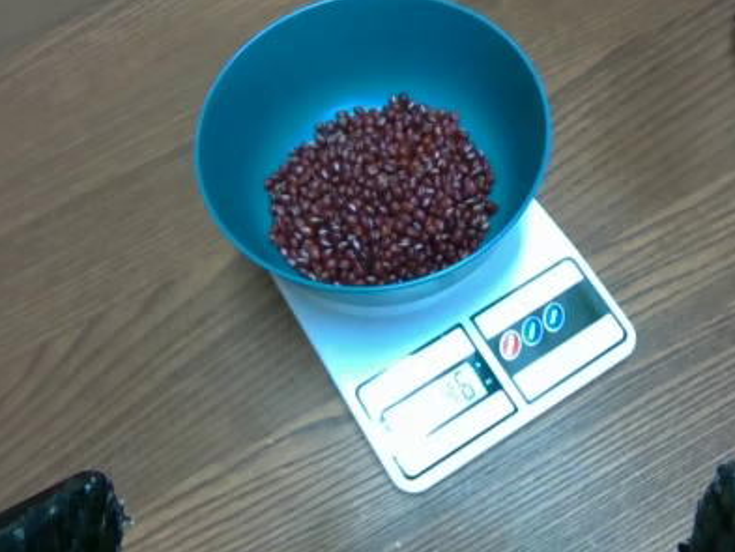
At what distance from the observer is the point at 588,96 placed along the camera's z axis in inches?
15.79

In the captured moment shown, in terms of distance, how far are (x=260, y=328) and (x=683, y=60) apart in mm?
334

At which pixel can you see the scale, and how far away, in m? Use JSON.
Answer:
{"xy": [535, 320], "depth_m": 0.324}

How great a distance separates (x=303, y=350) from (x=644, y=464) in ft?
0.64

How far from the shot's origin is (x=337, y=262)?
312 mm

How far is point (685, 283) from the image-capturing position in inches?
13.35

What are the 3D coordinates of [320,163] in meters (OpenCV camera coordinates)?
(-0.025, -0.062, 0.343)

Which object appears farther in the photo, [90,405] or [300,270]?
[90,405]

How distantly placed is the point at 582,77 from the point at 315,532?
334mm

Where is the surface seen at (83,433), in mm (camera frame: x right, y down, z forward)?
(-160, 89, 354)

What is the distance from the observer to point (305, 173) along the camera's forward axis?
13.34 inches

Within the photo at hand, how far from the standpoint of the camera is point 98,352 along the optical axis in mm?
373

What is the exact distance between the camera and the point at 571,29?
0.43 m

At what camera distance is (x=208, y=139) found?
30.0cm

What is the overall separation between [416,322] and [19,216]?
28.2cm

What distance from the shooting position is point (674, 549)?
11.24 inches

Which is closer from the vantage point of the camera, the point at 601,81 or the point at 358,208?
the point at 358,208
